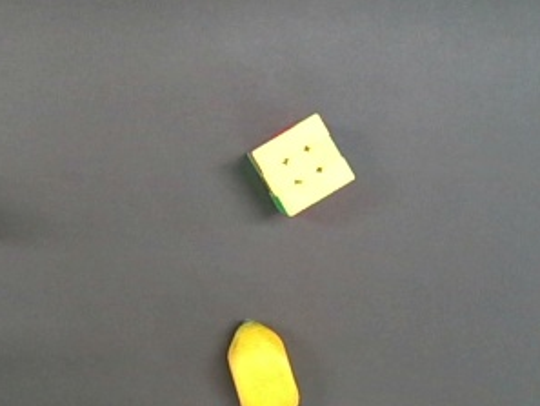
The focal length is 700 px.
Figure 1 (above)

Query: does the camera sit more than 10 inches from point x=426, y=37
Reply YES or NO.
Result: YES
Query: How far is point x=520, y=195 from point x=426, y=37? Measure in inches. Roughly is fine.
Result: 6 inches
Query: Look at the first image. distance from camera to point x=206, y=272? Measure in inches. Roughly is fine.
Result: 23 inches
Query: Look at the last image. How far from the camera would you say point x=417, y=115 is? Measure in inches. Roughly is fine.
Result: 23 inches
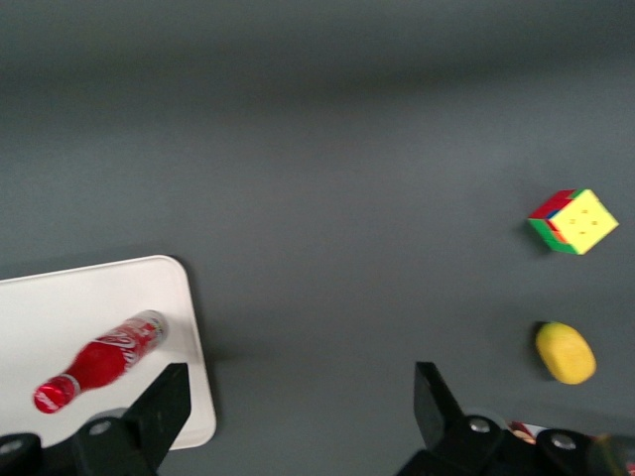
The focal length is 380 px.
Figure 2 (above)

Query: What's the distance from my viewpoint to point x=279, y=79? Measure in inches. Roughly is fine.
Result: 19 inches
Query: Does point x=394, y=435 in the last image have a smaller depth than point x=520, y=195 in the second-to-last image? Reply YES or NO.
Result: YES
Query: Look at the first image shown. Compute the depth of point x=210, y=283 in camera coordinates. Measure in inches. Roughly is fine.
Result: 23 inches
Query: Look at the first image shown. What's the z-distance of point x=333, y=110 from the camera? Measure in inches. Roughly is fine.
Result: 23 inches
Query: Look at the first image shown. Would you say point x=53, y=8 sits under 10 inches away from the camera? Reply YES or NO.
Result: NO
